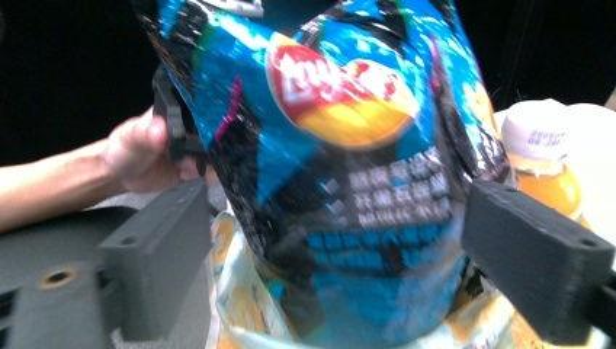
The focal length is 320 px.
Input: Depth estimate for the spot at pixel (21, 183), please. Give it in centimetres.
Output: 28.7
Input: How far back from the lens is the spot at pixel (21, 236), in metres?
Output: 0.292
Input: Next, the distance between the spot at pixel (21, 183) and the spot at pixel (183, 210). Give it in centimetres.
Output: 30.9
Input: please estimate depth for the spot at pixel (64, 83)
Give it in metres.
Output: 1.015
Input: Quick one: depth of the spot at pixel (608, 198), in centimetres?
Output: 31.9
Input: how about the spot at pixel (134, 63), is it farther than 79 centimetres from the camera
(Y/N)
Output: Y.
